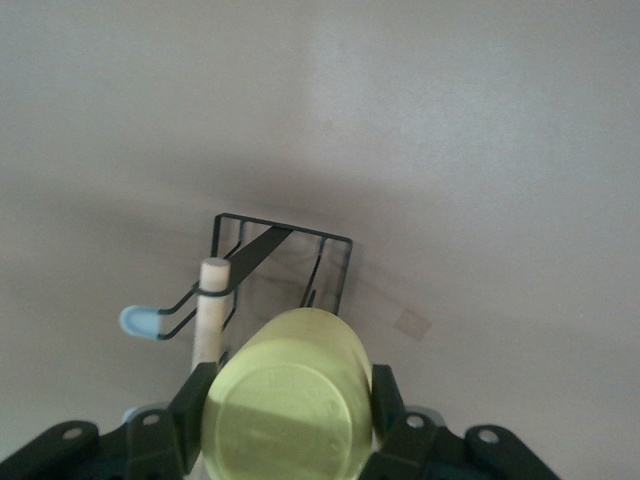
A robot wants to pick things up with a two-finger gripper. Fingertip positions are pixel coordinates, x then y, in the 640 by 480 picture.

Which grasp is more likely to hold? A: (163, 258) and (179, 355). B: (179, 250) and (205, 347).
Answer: A

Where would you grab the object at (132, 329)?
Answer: [[165, 277], [176, 338]]

